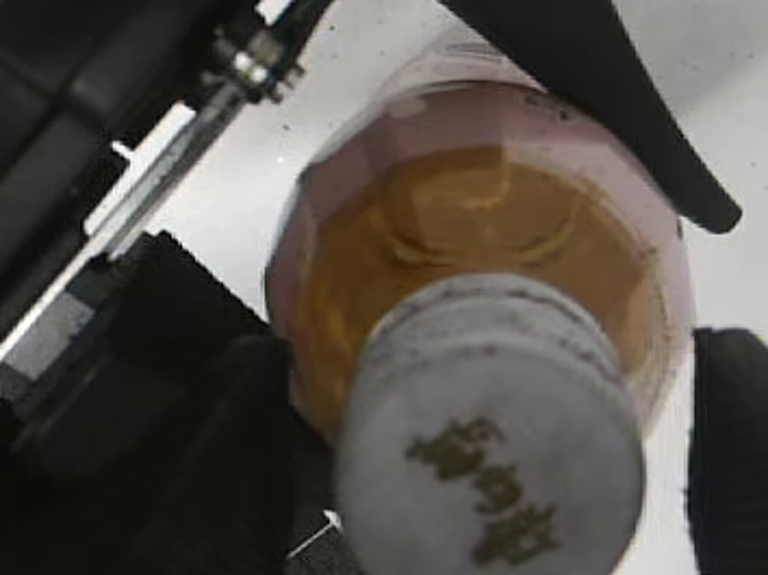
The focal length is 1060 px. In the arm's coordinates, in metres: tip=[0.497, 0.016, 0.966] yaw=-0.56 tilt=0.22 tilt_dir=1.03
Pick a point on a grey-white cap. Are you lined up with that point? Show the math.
Grey-white cap: at (491, 480)
Where the gripper would land: (496, 415)
Offset right in the picture ≈ -0.001 m
Offset up in the picture ≈ 0.003 m
Picture right, in the arm's axes = (cos(yaw), sin(yaw)) = (cos(-0.56), sin(-0.56)) = (0.847, -0.531)
Picture up, in the arm's axes = (-sin(yaw), cos(yaw)) = (0.531, 0.847)
Move = offset right * picture right + offset up * picture up = -0.001 * (0.847, -0.531) + 0.003 * (0.531, 0.847) = (0.001, 0.003) m
Goal = tip + move = (0.497, 0.016) + (0.001, 0.003) = (0.498, 0.019) m
Distance to move = sqrt(0.001^2 + 0.003^2) = 0.003 m
Lined up (within 0.02 m)? 0.003 < 0.02, so yes
